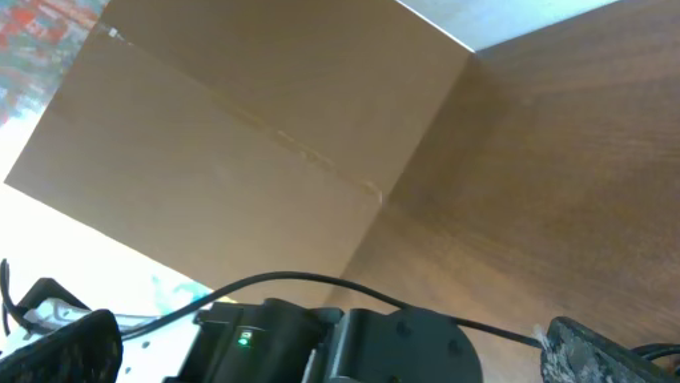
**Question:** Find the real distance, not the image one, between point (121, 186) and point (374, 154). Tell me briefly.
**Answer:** It's about 58.0 centimeters.

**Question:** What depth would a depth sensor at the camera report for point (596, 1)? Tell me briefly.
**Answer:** That's 64.3 centimeters.

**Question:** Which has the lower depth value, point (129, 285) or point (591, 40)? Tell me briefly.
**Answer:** The closer one is point (591, 40).

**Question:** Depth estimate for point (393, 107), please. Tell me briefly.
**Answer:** Around 102.8 centimeters.

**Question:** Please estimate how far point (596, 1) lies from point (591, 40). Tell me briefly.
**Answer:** 7.2 centimeters or so.

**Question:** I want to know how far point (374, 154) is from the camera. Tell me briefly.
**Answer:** Estimated at 103.6 centimeters.

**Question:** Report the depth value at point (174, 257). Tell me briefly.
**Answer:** Point (174, 257) sits about 99.7 centimeters away.

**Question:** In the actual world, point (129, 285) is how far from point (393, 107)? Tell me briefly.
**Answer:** Somewhere around 201.0 centimeters.

